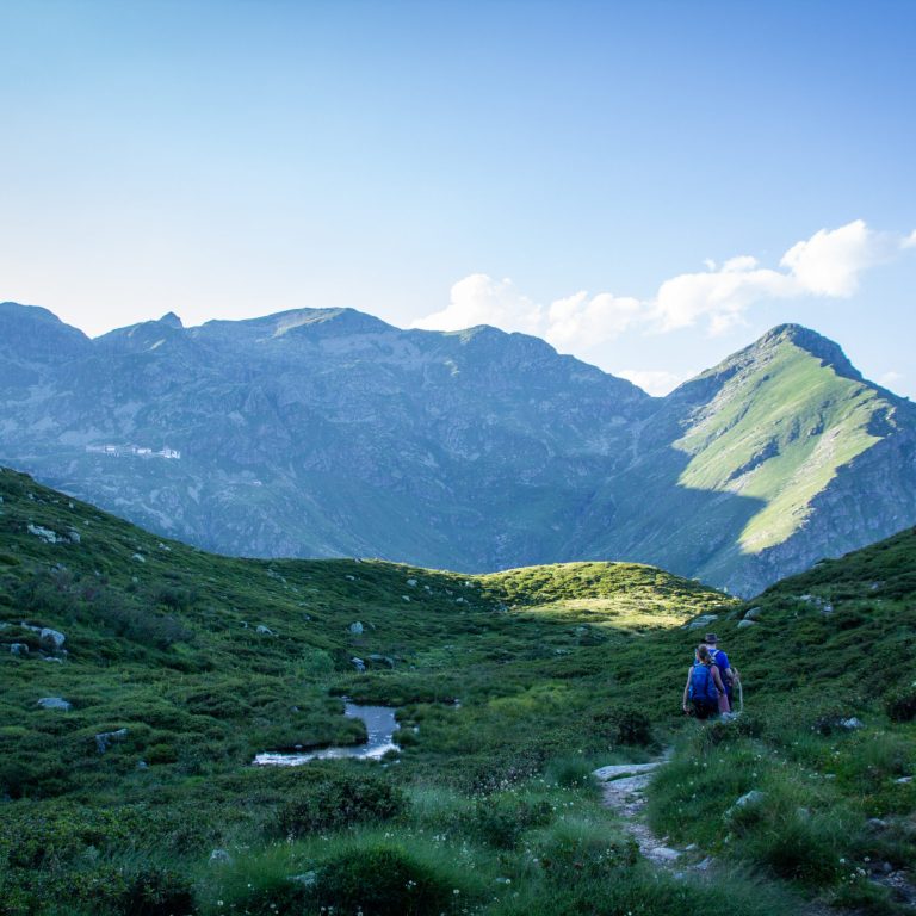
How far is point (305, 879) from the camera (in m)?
8.73
